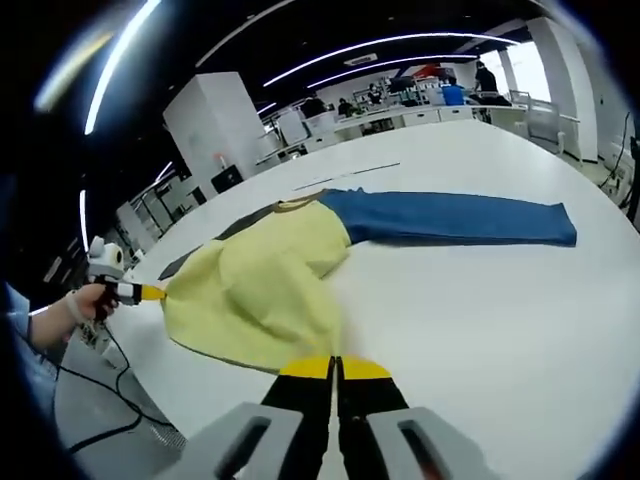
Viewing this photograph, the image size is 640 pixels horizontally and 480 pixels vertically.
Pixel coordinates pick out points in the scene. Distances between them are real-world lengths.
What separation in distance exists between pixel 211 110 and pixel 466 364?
3051mm

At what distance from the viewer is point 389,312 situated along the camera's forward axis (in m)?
0.17

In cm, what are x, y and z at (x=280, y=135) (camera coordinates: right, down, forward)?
(-59.6, -141.8, 214.7)

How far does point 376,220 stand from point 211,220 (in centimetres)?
70.4

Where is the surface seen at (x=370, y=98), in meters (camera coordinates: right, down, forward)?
(0.925, -3.698, 3.889)

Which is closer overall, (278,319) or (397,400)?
(397,400)

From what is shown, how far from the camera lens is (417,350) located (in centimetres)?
13.1

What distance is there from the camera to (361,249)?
0.24m

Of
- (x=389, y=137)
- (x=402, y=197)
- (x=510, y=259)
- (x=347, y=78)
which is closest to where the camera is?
(x=510, y=259)

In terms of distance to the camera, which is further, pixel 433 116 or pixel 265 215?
pixel 433 116

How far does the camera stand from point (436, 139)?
20.89 inches

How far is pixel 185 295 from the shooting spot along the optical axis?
0.26 m

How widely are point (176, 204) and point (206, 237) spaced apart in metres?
5.42

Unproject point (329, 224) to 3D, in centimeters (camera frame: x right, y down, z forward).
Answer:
(-0.2, -4.2, 28.1)

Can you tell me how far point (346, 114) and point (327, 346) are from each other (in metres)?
5.10

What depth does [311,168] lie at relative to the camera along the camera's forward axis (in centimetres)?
70.3

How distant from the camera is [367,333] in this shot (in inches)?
6.25

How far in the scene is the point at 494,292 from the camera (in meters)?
0.13

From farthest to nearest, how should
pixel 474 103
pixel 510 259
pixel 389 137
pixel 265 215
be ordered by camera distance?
pixel 474 103
pixel 389 137
pixel 265 215
pixel 510 259

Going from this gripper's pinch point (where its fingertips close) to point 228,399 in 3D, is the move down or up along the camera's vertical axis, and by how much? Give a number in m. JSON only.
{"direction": "down", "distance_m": 0.076}

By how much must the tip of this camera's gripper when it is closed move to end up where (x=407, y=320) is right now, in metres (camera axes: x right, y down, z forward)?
(0.049, -0.004, 0.026)

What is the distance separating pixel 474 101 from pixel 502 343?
253.8cm

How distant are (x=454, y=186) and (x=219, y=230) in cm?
59.6

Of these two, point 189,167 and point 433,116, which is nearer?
point 433,116

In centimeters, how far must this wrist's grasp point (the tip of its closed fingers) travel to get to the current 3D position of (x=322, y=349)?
2.2

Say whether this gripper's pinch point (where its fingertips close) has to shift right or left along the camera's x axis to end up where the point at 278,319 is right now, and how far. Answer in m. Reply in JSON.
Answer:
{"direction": "left", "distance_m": 0.055}

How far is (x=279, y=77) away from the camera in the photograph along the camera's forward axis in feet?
11.25
